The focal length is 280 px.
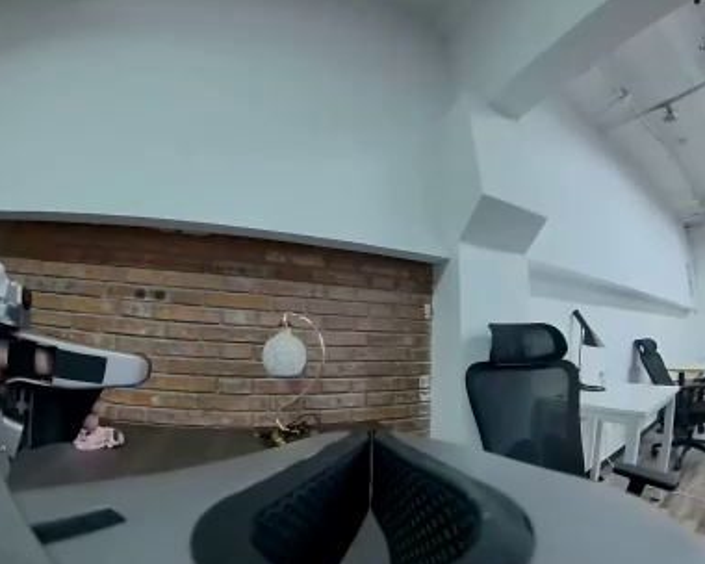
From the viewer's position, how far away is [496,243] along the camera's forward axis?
1.101 metres

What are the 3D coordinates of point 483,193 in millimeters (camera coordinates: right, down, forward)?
(471, -325, 929)

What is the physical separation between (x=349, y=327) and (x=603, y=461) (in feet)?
7.846

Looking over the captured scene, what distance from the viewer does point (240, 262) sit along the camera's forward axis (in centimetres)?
97.5

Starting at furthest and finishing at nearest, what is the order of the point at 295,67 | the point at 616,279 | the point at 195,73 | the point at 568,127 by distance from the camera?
the point at 568,127, the point at 616,279, the point at 295,67, the point at 195,73

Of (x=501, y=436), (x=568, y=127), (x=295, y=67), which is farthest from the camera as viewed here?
(x=568, y=127)

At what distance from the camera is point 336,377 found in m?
1.009

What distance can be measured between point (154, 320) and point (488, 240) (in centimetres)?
129.7

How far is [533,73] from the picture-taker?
85.2cm

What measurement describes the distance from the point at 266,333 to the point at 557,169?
201.0cm

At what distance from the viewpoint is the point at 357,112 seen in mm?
1081

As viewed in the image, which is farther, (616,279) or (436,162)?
(616,279)

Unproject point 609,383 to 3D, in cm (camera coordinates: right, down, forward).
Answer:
(175.4, 68.9, 140.3)

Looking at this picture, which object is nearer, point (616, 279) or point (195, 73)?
point (195, 73)

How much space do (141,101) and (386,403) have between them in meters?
1.483

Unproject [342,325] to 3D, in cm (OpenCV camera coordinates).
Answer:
(-4.0, 16.6, 105.4)

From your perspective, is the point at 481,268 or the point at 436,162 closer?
the point at 481,268

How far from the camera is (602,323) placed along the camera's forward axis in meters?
1.672

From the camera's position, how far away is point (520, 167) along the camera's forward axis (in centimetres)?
103.9

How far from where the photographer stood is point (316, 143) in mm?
993

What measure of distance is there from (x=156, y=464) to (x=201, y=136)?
39.15 inches

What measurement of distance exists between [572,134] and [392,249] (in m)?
2.109

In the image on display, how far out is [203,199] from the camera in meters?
0.831
